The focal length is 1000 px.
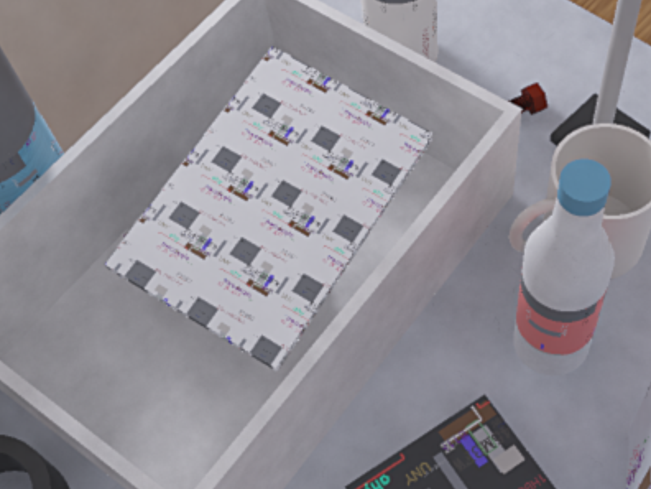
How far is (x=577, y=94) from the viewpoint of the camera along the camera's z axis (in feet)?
2.923

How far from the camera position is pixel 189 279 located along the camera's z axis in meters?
0.726

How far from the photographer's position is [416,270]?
0.737 meters

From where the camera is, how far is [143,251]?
735 millimetres

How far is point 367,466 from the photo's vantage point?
74.5 centimetres

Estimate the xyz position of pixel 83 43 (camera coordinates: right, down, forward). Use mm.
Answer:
(-269, -224, 1138)

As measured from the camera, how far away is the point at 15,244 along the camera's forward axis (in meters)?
0.762

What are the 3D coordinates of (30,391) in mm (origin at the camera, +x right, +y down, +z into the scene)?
(-193, 96, 674)

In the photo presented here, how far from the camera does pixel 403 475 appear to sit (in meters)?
0.724

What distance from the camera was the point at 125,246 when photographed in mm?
737

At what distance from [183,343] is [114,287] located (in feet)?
0.267

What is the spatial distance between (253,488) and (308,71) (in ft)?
1.045

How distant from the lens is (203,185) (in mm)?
753

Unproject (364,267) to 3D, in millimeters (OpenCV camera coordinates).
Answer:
(32, 19, 824)
